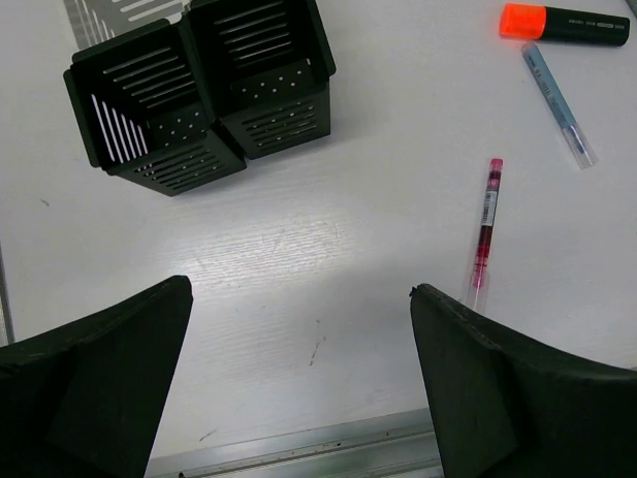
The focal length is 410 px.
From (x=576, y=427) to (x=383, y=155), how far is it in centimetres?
31.7

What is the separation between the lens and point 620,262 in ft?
1.121

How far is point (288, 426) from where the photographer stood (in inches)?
13.54

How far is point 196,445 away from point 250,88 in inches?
12.48

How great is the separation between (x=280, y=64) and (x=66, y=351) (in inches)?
13.05

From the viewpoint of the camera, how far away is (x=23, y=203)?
365 millimetres

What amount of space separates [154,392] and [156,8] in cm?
35.1

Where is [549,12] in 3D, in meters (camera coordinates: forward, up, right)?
(0.342, 0.191, 0.196)

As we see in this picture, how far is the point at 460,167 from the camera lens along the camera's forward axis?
35.2 centimetres

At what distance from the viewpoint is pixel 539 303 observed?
34.2 centimetres

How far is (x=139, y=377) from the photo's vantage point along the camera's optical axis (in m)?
0.108

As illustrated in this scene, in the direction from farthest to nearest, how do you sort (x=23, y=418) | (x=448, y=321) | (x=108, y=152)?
1. (x=108, y=152)
2. (x=448, y=321)
3. (x=23, y=418)

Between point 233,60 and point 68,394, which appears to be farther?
point 233,60

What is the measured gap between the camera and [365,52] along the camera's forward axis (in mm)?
362

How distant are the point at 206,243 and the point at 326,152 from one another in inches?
5.20

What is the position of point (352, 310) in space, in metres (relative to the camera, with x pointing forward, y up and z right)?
(0.348, -0.061, 0.029)

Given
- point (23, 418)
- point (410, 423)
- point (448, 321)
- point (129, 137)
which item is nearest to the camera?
point (23, 418)

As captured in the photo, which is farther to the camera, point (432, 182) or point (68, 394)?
point (432, 182)

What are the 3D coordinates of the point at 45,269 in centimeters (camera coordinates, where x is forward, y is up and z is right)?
(36.0, -2.8, -24.6)

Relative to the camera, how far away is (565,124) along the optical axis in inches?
13.67

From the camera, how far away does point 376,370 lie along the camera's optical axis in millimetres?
344

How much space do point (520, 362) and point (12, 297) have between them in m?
0.426
